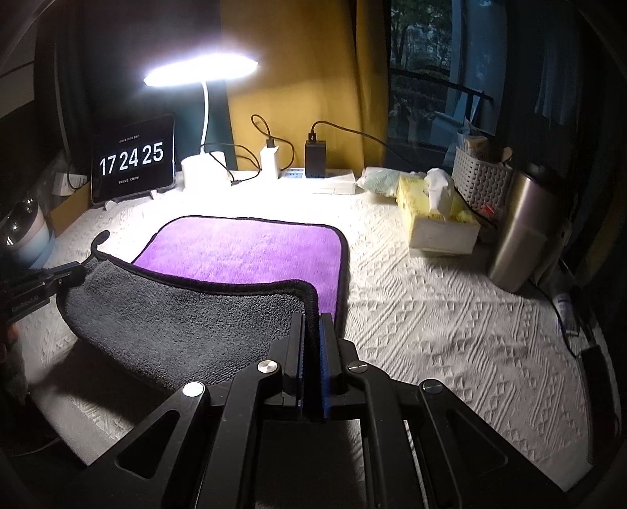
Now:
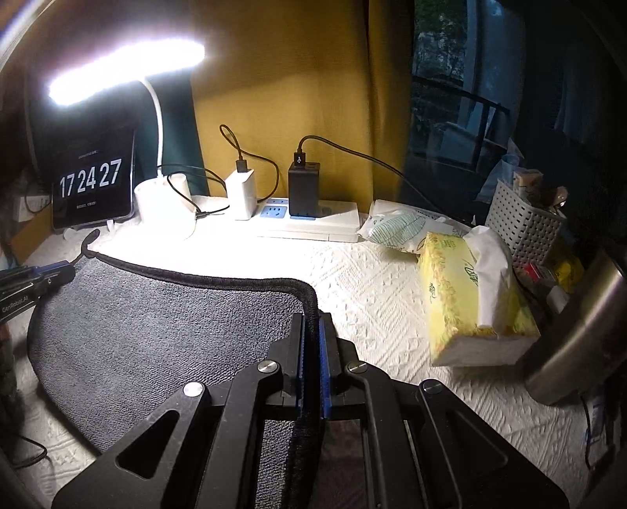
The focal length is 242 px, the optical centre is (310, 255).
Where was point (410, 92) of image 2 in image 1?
[386, 89]
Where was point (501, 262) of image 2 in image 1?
[444, 182]
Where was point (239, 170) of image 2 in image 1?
[268, 146]
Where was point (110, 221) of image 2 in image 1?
[154, 191]
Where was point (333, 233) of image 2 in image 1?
[337, 188]
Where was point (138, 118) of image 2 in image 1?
[177, 109]
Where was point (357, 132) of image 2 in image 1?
[350, 115]
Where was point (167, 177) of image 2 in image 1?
[209, 153]
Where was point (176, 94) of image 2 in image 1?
[215, 90]
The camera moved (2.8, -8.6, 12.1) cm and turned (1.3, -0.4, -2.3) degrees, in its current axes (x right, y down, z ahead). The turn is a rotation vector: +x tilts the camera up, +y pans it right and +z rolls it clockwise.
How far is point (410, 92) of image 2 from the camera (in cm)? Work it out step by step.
Match in image 1: (386, 89)
Lens distortion: too large to triangulate
Estimated depth: about 24.9 cm
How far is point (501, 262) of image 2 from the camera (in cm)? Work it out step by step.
Match in image 1: (444, 182)
Lens distortion: too large to triangulate
Estimated depth: about 14.5 cm
